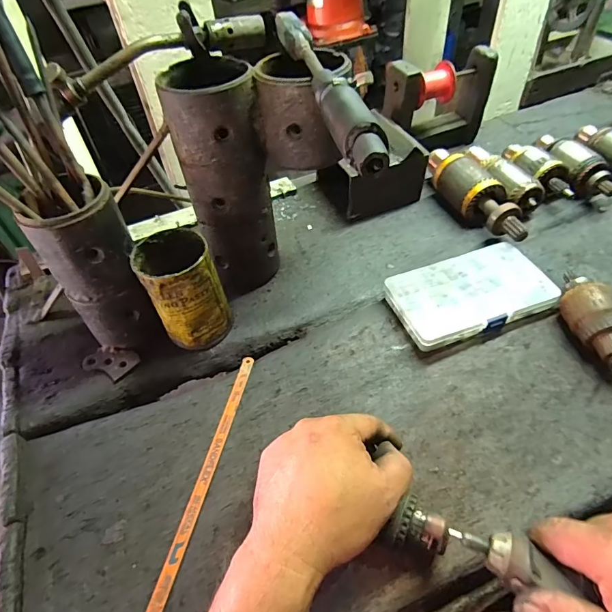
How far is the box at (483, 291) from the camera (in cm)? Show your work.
Edge pixels: (398, 319), (543, 271)
Real span ≈ 17.5 cm
Span in the image = √((543 − 398)² + (319 − 271)²) = 153 px
Focal length ≈ 410 px
Depth = focal length × real span / span in the image = 410 × 17.5 / 153 = 46.9 cm
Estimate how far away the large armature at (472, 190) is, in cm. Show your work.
Edge pixels: (431, 152), (520, 241)
Real span ≈ 17.4 cm
Span in the image = √((520 − 431)² + (241 − 152)²) = 126 px
Depth = focal length × real span / span in the image = 410 × 17.4 / 126 = 56.6 cm
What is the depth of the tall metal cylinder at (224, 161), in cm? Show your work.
Edge pixels: (201, 58), (237, 295)
Real span ≈ 26.8 cm
Span in the image = √((237 − 201)² + (295 − 58)²) = 240 px
Depth = focal length × real span / span in the image = 410 × 26.8 / 240 = 45.8 cm
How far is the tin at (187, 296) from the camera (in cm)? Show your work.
Edge pixels: (157, 232), (214, 346)
Real span ≈ 13.8 cm
Span in the image = √((214 − 157)² + (346 − 232)²) = 127 px
Depth = focal length × real span / span in the image = 410 × 13.8 / 127 = 44.6 cm
